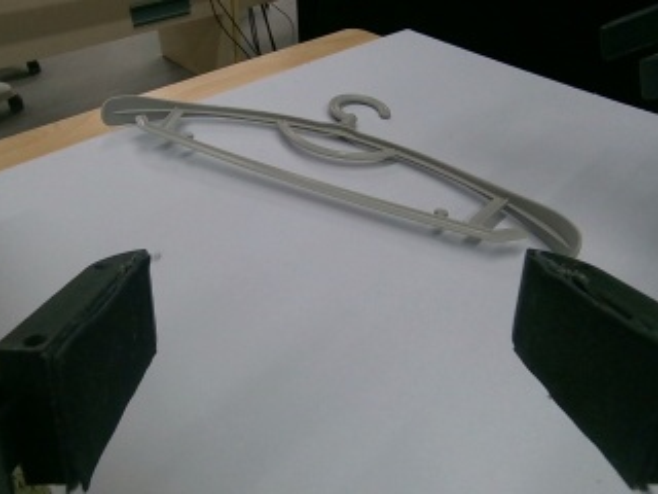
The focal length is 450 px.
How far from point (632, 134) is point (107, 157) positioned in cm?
50.6

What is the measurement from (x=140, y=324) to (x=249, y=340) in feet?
0.591

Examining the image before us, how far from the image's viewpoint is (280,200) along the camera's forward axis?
0.358 metres

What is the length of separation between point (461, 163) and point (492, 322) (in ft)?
0.584

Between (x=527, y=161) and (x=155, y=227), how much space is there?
33.1 centimetres

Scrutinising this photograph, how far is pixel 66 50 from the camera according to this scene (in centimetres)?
124.9

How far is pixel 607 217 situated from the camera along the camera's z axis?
0.371 meters

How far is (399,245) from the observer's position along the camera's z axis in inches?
12.99

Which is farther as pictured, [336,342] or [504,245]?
[504,245]

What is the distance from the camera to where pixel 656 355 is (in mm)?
68

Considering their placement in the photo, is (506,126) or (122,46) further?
(122,46)

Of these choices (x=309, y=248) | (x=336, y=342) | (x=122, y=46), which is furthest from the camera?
(x=122, y=46)

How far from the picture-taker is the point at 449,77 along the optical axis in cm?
54.9

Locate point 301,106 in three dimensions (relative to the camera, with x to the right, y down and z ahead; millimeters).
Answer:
(-30, -150, 475)

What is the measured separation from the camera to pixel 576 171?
1.363 feet

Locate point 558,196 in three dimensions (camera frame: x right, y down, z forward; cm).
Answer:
(18.9, -4.2, 38.7)

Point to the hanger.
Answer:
(336, 171)

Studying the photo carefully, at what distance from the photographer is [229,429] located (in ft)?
0.731
